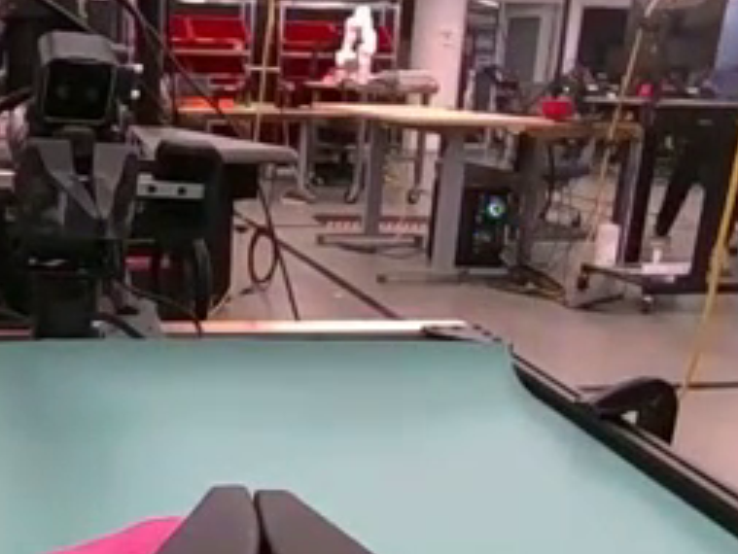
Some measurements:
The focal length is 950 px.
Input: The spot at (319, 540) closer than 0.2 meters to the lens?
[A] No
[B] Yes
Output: [B]
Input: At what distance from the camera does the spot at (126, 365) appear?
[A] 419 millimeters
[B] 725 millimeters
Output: [B]
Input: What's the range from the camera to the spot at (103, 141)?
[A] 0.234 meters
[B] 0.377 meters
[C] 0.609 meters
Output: [C]
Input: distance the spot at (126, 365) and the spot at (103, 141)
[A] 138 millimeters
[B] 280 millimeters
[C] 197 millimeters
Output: [C]
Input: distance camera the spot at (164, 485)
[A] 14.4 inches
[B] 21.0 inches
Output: [B]
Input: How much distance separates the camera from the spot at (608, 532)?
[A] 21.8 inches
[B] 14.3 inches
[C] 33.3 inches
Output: [A]
